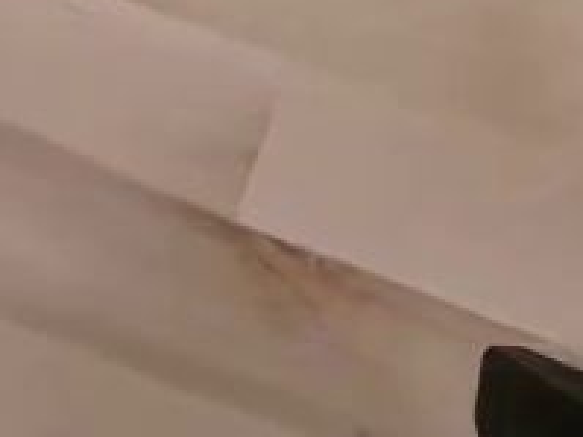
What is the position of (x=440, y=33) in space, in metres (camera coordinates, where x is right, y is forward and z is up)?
(0.038, 0.265, 0.049)

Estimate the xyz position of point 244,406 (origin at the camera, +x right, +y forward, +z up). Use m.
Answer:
(-0.013, 0.253, -0.050)

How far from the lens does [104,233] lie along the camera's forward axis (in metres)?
0.25

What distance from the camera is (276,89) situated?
259mm

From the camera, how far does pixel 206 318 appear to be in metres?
0.25

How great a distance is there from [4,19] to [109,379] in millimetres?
102

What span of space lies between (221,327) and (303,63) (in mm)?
74

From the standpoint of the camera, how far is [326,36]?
26.1 cm

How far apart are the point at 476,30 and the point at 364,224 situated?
0.06 m

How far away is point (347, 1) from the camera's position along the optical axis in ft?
0.86

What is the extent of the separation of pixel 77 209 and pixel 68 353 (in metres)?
0.04

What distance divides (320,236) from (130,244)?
0.05 meters

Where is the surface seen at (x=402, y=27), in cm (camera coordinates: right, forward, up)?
(2.8, 26.4, 5.1)

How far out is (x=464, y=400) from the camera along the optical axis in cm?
26.1

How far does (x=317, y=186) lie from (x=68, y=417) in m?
0.09

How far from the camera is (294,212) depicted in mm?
258

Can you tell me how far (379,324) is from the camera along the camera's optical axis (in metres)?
0.26

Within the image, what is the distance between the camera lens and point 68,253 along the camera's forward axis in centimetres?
24.9
